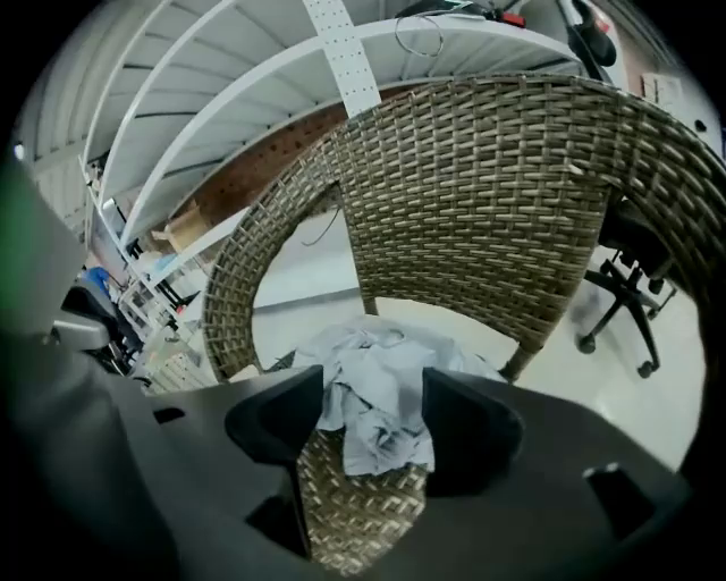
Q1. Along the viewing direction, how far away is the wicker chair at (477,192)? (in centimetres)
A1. About 13 cm

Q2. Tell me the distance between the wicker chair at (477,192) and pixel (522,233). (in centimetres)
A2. About 6 cm

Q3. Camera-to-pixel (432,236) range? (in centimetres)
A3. About 18 cm

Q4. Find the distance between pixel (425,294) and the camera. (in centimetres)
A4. About 22 cm

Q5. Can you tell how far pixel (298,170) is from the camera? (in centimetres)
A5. About 20 cm

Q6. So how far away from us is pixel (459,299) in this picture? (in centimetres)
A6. About 19 cm

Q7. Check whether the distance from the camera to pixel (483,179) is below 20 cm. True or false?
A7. True

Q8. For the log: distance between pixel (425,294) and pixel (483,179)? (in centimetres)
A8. About 15 cm

